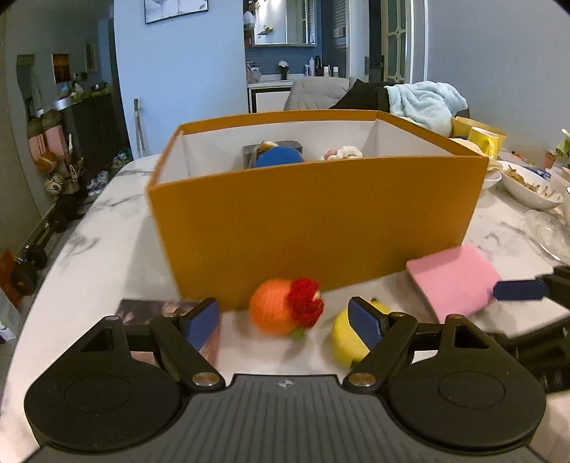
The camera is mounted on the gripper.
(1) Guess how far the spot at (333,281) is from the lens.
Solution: 20.1 cm
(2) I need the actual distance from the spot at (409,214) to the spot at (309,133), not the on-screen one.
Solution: 19.8 cm
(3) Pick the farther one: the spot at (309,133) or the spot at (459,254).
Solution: the spot at (309,133)
